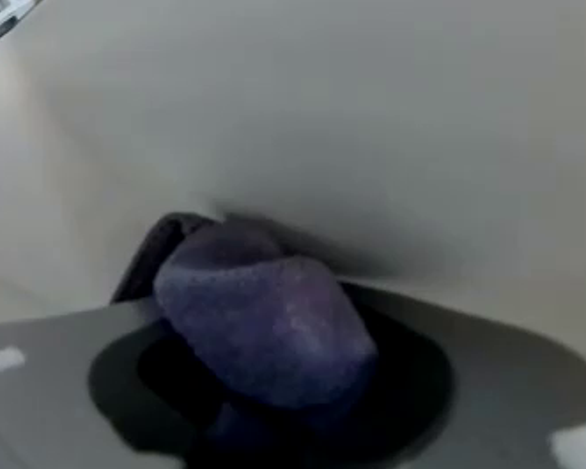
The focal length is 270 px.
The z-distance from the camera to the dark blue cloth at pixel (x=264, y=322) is 7.0 cm.
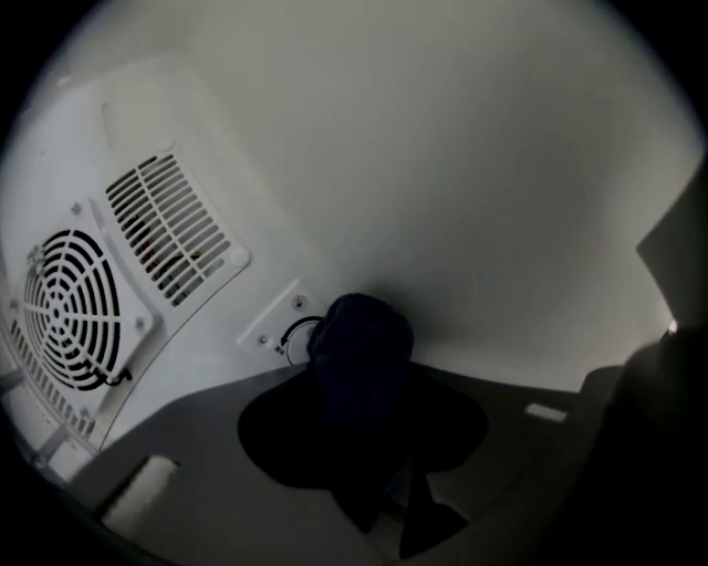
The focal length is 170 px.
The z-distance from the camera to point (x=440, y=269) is 6.0 cm.
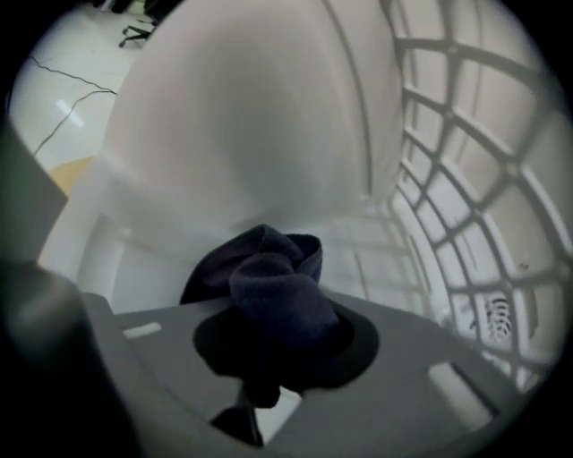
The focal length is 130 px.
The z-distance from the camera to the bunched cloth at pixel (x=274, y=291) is 6.3 cm.
